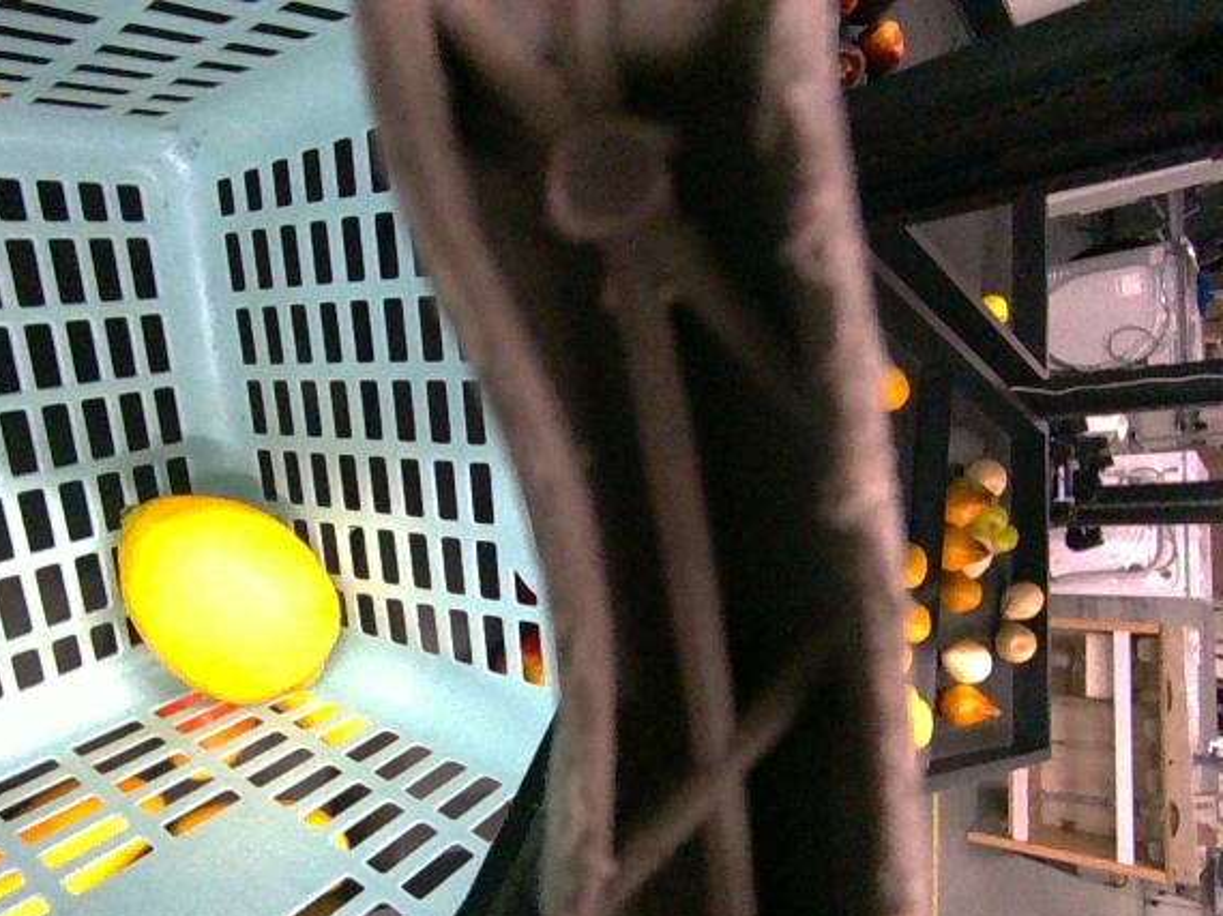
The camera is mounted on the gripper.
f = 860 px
Query: Does a 20 centimeters opening suffice to grasp the lemon across its width?
Result: yes
